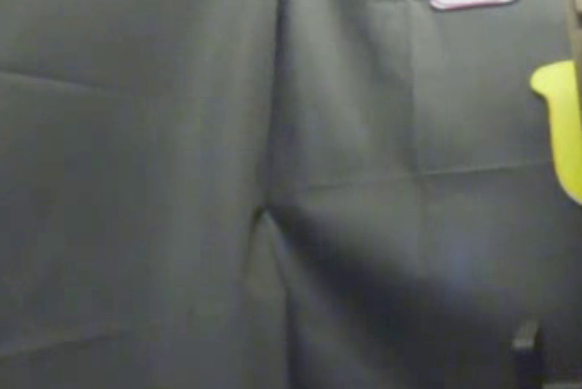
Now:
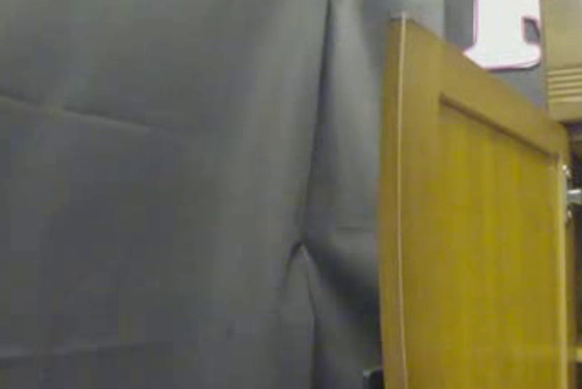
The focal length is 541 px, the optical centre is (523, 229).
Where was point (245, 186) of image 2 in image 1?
[199, 146]
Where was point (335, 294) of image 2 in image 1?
[306, 262]
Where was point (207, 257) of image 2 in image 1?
[160, 228]
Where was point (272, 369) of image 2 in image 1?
[243, 353]
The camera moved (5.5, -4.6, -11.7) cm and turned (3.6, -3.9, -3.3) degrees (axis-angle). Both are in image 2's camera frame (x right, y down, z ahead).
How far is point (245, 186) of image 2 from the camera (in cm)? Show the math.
In image 1: (199, 146)
Lens distortion: too large to triangulate
Depth ≈ 100.7 cm
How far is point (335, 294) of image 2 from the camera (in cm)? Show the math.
In image 1: (306, 262)
Lens distortion: too large to triangulate
Depth ≈ 114.1 cm
